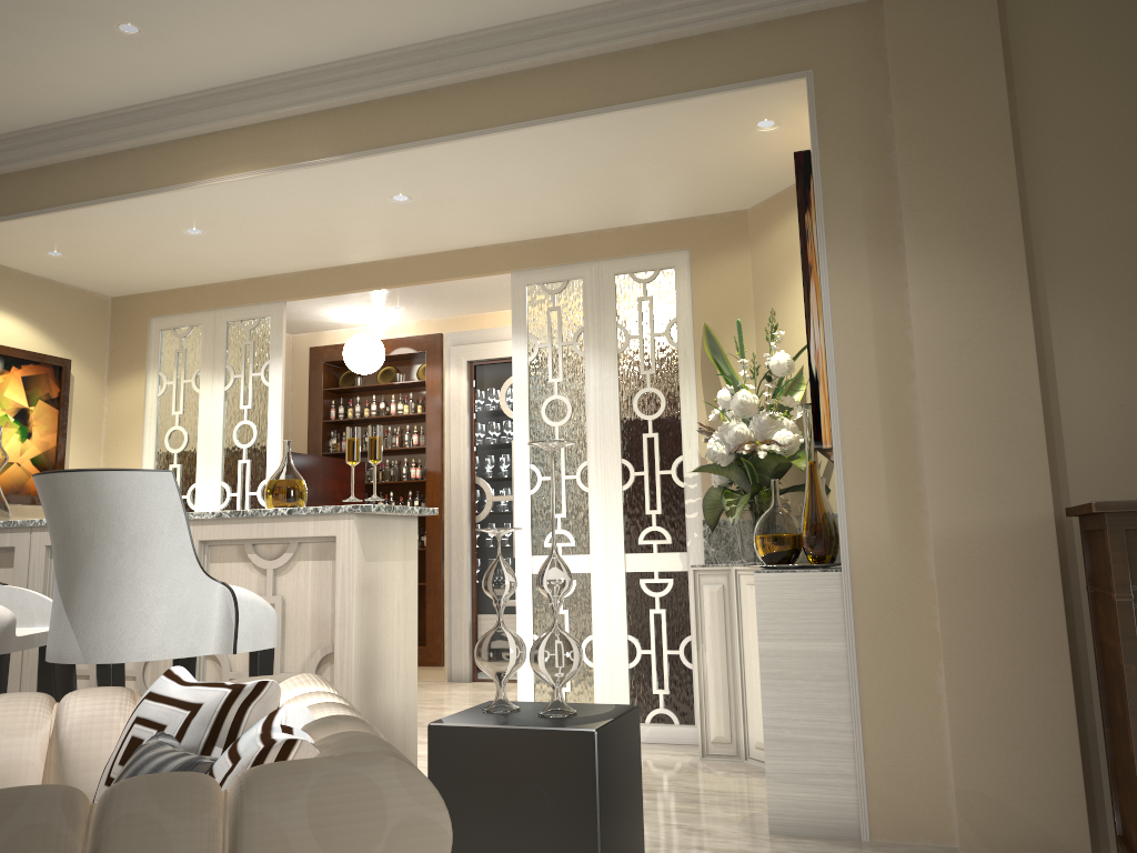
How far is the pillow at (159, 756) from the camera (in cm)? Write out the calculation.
Endpoints: (121, 770), (215, 761)
Actual size ~ 11.2 cm
Size in pixels = sqrt((215 - 121)**2 + (770 - 761)**2) = 94 px
Focal length ~ 980 px
Depth = focal length * actual size / size in pixels = 980 * 11.2 / 94 = 116.8 cm
